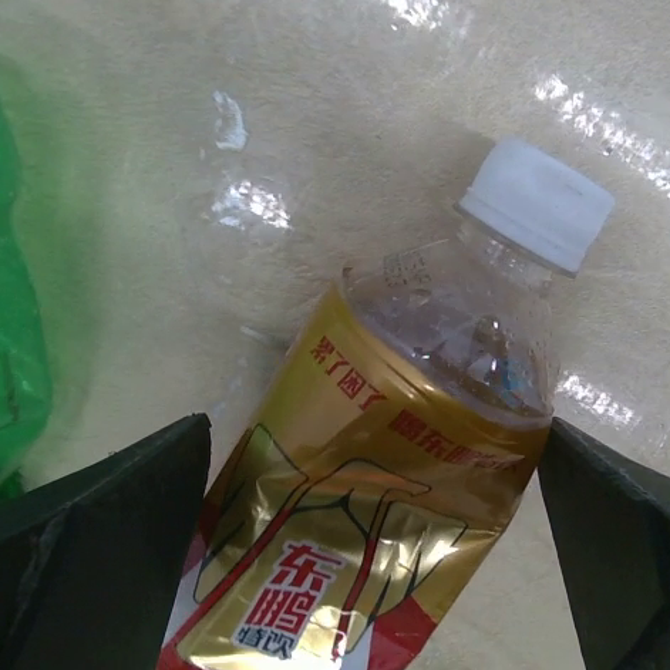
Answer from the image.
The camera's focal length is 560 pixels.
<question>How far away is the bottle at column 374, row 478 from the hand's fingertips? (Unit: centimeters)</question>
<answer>approx. 2.9 centimeters</answer>
